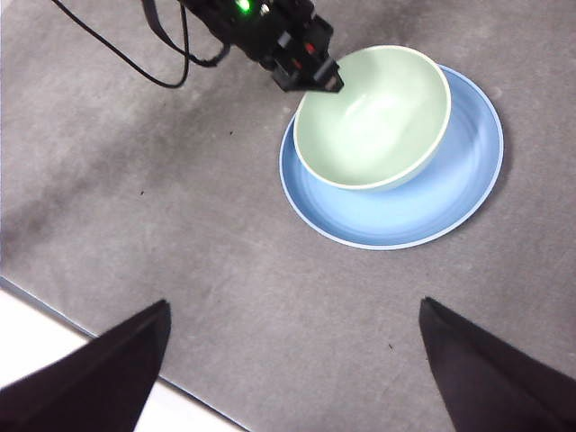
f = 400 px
### Can you estimate how wide the green bowl actually is?
Probably around 5.4 inches.

### How far off is the green bowl from whoever took this picture?
Depth: 15.7 inches.

### How far is the green bowl near (371, 135) located from the blue plate near (410, 215)?
It's about 3.6 inches.

